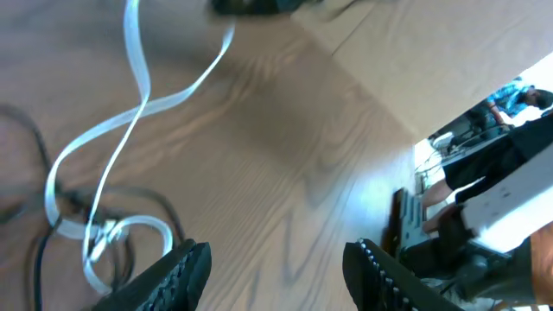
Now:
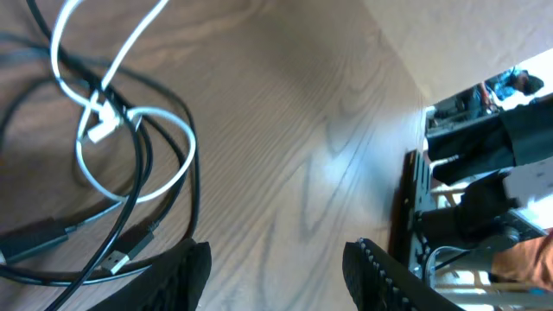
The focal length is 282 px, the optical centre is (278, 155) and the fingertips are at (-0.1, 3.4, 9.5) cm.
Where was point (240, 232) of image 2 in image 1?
[228, 284]
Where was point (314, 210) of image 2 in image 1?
[297, 257]
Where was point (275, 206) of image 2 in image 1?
[259, 258]
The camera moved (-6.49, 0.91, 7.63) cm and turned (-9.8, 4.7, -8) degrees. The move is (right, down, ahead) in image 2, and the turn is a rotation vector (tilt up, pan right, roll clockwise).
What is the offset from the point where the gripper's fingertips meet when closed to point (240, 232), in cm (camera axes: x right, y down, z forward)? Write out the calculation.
In image 1: (228, 284)
Lens distortion: small
Without the rotation = (228, 284) rotated by (9.8, -4.7, 8) degrees = (194, 222)
Disparity in x = 194 - 240 = -46 px
Pixels from centre = 194 - 278 = -84 px
Depth = (focal length * move right - pixels from centre * move ahead) / disparity = (282 * (-6.49) - (-84) * 7.63) / (-46) = (-1830.18 - (-640.92)) / (-46) = -1189.26 / (-46) = 25.9 cm
Right of the camera = (x - centre x) * depth / focal length = (240 - 278) * 25.9 / 282 = -3.5 cm
Down from the camera = (y - centre y) * depth / focal length = (232 - 155) * 25.9 / 282 = 7.1 cm
Offset = (right, down, depth) - fingertips = (-3.5, 7.1, 25.9) - (-0.1, 3.4, 9.5) = (-3.4, 3.7, 16.4) cm
Between the fingers? no
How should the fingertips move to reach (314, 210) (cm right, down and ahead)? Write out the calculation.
In image 1: (297, 257)
Lens distortion: small
Without the rotation = (297, 257) rotated by (9.8, -4.7, 8) degrees = (263, 205)
Disparity in x = 263 - 314 = -51 px
Pixels from centre = 263 - 278 = -15 px
Depth = (focal length * move right - pixels from centre * move ahead) / disparity = (282 * (-6.49) - (-15) * 7.63) / (-51) = (-1830.18 - (-114.45)) / (-51) = -1715.73 / (-51) = 33.6 cm
Right of the camera = (x - centre x) * depth / focal length = (314 - 278) * 33.6 / 282 = 4.3 cm
Down from the camera = (y - centre y) * depth / focal length = (210 - 155) * 33.6 / 282 = 6.6 cm
Offset = (right, down, depth) - fingertips = (4.3, 6.6, 33.6) - (-0.1, 3.4, 9.5) = (4.4, 3.2, 24.1) cm
Between the fingers? no
